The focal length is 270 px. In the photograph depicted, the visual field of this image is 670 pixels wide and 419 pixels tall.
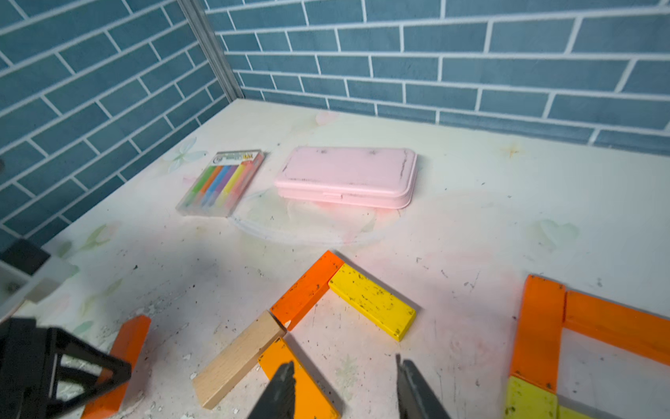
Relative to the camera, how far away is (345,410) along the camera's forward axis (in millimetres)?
220

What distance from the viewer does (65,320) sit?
1.179 ft

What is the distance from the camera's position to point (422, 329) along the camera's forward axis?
248 millimetres

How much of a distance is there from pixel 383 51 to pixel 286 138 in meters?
0.225

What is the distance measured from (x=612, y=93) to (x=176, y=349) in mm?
588

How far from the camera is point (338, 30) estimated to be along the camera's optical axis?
47.5 centimetres

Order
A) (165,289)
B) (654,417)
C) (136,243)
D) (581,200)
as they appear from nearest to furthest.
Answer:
1. (654,417)
2. (581,200)
3. (165,289)
4. (136,243)

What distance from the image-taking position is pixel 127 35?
55.6 centimetres

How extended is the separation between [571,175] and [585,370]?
0.218 meters

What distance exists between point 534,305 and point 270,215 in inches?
12.90

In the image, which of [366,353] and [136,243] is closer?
[366,353]

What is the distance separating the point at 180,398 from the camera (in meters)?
0.258

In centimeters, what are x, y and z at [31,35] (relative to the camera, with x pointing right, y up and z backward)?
(-50.3, 26.9, -46.2)

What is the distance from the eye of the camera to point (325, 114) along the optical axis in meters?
0.557

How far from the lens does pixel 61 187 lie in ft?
1.746

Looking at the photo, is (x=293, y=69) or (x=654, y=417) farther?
(x=293, y=69)

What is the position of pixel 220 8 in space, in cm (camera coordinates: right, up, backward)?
(-24.9, 40.7, -60.0)
